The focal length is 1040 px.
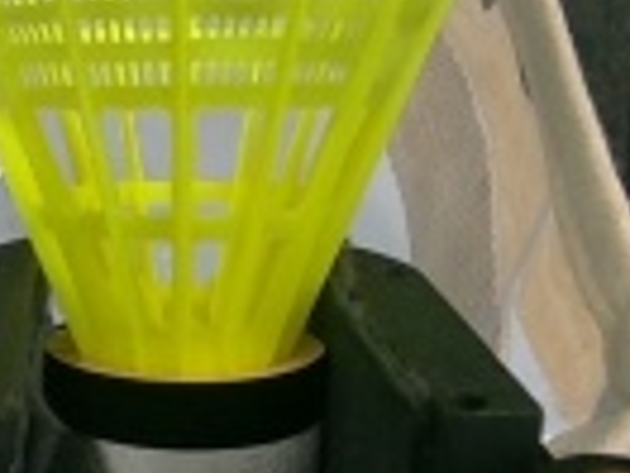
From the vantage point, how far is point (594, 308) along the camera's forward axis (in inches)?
5.57

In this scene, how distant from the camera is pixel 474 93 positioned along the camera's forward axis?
0.645 ft

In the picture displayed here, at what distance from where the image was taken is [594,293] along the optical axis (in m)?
0.142

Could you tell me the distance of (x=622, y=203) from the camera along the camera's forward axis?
0.143m

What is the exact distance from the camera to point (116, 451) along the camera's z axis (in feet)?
0.272

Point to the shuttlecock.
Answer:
[193,7]

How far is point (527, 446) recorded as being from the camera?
77 millimetres
